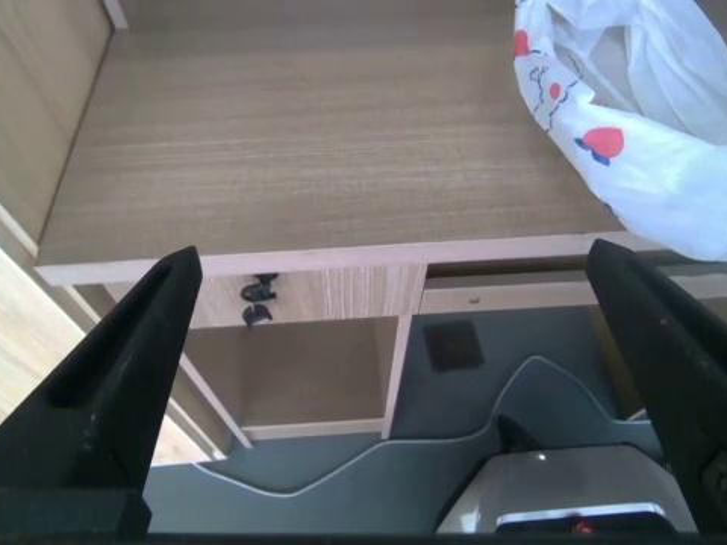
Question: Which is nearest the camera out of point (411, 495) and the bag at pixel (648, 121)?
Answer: the bag at pixel (648, 121)

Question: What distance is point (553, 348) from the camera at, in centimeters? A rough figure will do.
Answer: roughly 112 cm

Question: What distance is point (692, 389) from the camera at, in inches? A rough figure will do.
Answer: roughly 4 in

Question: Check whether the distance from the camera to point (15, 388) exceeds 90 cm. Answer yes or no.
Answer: no

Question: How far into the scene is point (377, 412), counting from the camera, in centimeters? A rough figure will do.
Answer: roughly 93 cm

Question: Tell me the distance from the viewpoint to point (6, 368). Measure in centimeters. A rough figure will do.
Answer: roughly 53 cm

